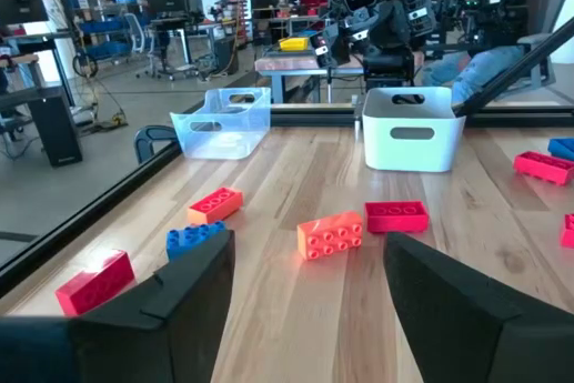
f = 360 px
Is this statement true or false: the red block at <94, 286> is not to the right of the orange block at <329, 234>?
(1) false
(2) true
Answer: 2
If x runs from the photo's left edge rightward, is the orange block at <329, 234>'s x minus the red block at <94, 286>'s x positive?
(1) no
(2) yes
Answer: 2
